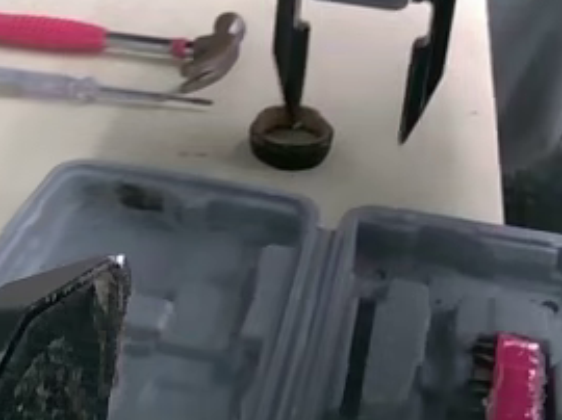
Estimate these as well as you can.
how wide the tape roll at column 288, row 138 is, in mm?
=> Probably around 41 millimetres.
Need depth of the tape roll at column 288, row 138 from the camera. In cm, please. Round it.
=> About 39 centimetres from the camera.
